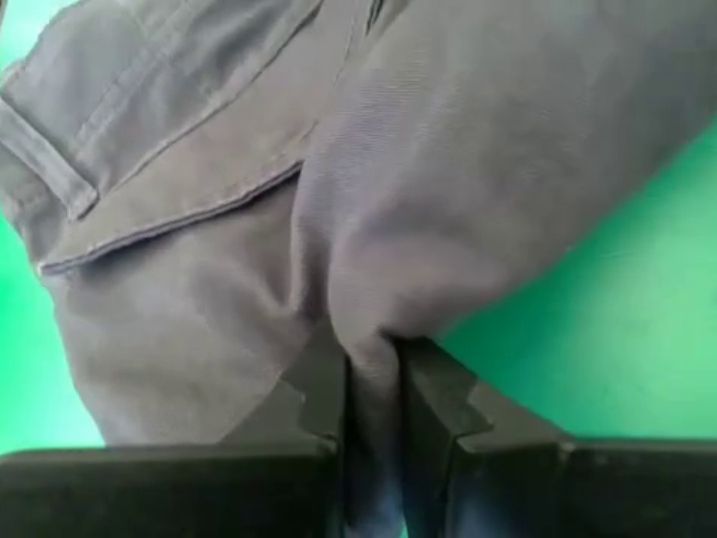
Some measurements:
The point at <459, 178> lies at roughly 104 millimetres from the camera.
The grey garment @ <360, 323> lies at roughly 92 millimetres from the camera.
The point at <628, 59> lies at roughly 118 millimetres from the camera.
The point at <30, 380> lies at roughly 220 millimetres from the camera.
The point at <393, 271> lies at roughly 97 millimetres from the camera.
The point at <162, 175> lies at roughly 166 millimetres from the camera.
